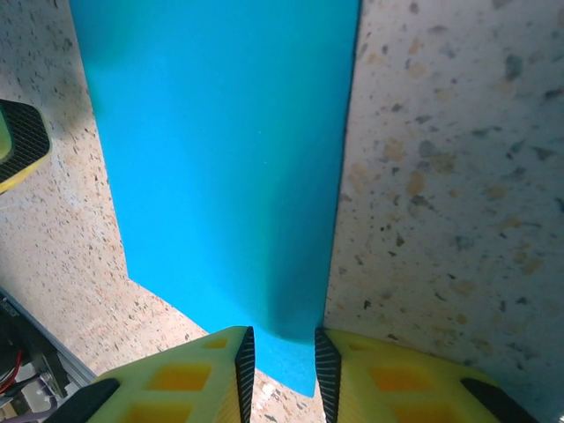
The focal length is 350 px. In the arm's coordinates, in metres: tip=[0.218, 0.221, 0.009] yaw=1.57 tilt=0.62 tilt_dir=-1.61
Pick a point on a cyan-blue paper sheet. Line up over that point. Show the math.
Cyan-blue paper sheet: pixel (220, 96)
Spot straight below the gripper: (297, 333)
Error right in the picture ≈ -0.021 m
Error up in the picture ≈ 0.062 m
Picture right, in the arm's axes = (cos(yaw), sin(yaw)) = (cos(1.57), sin(1.57)) = (0.001, 1.000)
Picture up, in the arm's axes = (-sin(yaw), cos(yaw)) = (-1.000, 0.001)
Move = error right × picture right + error up × picture up = -0.021 × (0.001, 1.000) + 0.062 × (-1.000, 0.001) = (-0.062, -0.021) m
Target = tip + move = (0.218, 0.221) + (-0.062, -0.021) = (0.156, 0.200) m
Distance to move = √((-0.062)² + (-0.021)²) = 0.065 m
Lined up to begin with (within 0.02 m)? 0.065 ≥ 0.02, so no
